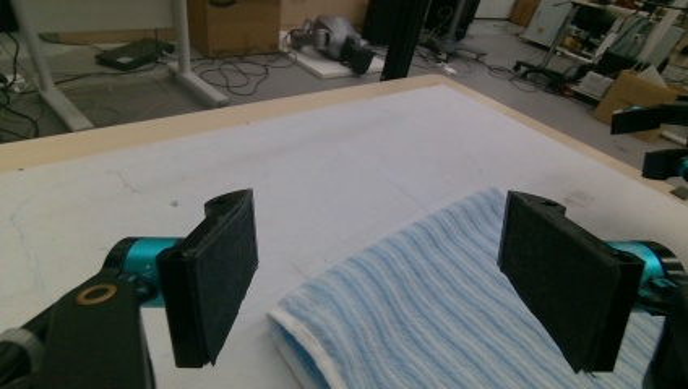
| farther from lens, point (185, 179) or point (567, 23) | Point (567, 23). |
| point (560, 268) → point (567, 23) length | 4280 mm. |
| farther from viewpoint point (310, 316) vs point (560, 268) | Point (310, 316). |
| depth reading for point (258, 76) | 2030 mm. |
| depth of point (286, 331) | 209 mm. |
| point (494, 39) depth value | 4033 mm. |
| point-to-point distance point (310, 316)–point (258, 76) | 2017 mm. |
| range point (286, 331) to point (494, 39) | 4611 mm. |
